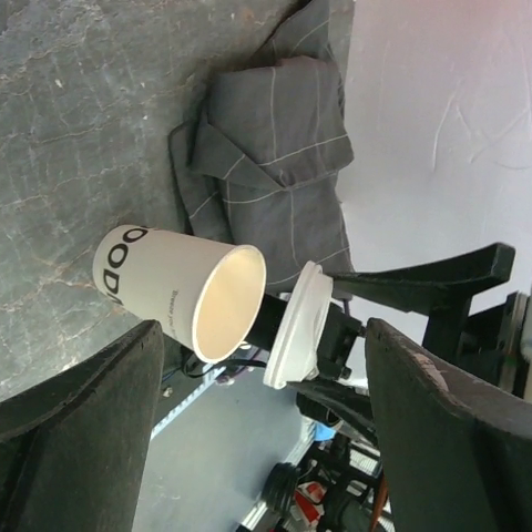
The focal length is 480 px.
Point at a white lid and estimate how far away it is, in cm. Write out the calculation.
Pixel: (299, 325)
Edges: (288, 381), (322, 267)
Span in pixels = √((322 - 288)² + (381 - 267)²) = 119 px
Actual span ≈ 7.3 cm
Distance from the camera = focal length · actual span / span in pixels = 480 · 7.3 / 119 = 29.4 cm
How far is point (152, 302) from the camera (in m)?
0.33
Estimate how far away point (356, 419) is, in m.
0.29
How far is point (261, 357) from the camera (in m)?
0.66
